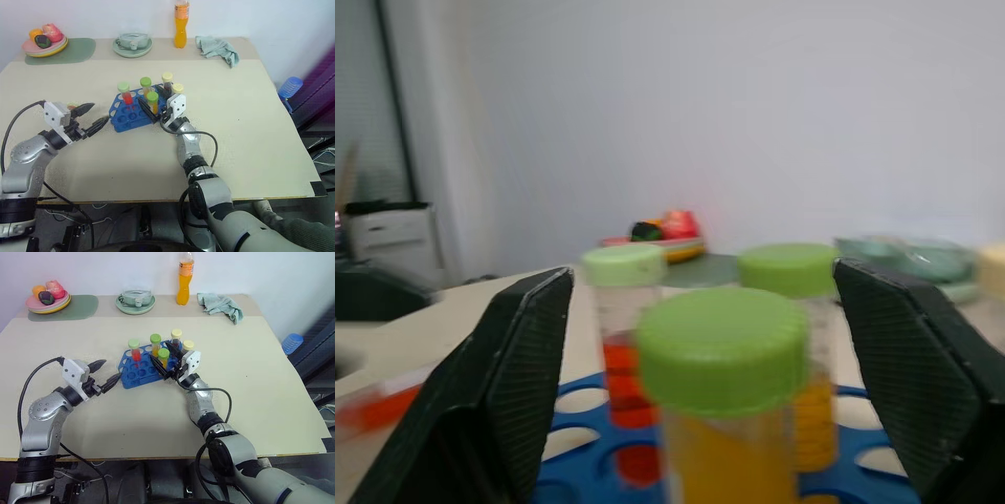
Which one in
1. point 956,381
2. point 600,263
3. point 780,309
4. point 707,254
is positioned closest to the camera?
point 956,381

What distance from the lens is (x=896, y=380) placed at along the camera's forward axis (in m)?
0.07

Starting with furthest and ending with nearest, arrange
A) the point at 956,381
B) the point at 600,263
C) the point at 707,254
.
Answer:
the point at 707,254, the point at 600,263, the point at 956,381

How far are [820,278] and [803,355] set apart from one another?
4.5 cm

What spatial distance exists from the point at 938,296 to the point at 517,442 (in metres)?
0.07

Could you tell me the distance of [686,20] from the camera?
75.4cm

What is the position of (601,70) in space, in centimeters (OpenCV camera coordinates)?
(-12.9, -38.2, 86.4)

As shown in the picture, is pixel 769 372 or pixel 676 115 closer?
pixel 769 372

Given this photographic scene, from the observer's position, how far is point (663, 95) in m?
0.79

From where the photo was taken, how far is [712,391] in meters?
0.07

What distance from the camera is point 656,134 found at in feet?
2.67

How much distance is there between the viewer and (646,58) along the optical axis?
0.80 meters

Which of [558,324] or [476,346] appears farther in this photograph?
[558,324]

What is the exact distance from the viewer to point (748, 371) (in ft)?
0.23

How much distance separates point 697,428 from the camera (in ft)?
0.25

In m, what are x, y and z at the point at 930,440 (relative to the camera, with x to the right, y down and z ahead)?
(0.042, 0.030, 0.065)

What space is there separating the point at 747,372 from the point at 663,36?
82.4cm

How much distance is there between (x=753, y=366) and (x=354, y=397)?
287 millimetres

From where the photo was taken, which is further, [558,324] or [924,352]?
[558,324]

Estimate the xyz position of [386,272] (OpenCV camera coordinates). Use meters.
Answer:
(-0.122, 0.009, 0.182)

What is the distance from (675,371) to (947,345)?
4.3cm

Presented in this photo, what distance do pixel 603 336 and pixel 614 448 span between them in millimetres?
42

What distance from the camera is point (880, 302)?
0.258 ft
